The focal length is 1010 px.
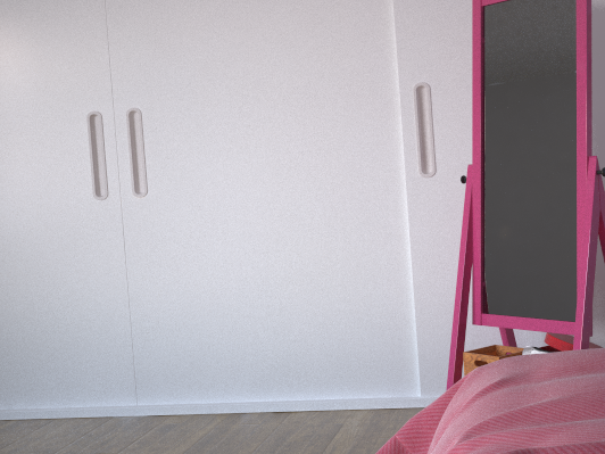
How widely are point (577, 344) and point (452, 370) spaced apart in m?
0.53

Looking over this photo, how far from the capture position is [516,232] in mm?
3235

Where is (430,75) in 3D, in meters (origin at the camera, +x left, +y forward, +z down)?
(-0.47, 3.66, -0.55)

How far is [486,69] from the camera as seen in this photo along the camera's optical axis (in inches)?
132

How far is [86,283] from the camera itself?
4054mm

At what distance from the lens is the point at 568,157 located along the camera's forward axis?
3.06m

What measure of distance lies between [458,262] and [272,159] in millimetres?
872

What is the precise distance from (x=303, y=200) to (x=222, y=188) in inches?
12.7

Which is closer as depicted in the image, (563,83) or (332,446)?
(563,83)

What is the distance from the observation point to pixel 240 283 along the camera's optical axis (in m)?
3.90

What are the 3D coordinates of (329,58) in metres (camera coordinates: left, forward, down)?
(-0.10, 3.76, -0.63)

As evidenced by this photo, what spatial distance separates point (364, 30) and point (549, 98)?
2.88 ft

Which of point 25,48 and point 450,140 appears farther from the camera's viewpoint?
point 25,48

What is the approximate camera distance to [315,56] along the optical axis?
3774 mm

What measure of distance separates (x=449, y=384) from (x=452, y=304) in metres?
0.43

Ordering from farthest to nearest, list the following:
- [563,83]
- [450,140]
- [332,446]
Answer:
[450,140] > [332,446] > [563,83]

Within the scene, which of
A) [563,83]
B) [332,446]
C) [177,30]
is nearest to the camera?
[563,83]

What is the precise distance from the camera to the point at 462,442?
1737mm

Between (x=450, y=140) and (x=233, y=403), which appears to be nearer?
(x=450, y=140)

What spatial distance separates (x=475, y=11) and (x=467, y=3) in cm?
25

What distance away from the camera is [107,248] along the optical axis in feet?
13.2

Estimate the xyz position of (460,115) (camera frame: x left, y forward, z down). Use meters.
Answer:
(-0.58, 3.64, -0.41)

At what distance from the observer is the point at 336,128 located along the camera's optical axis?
377 cm
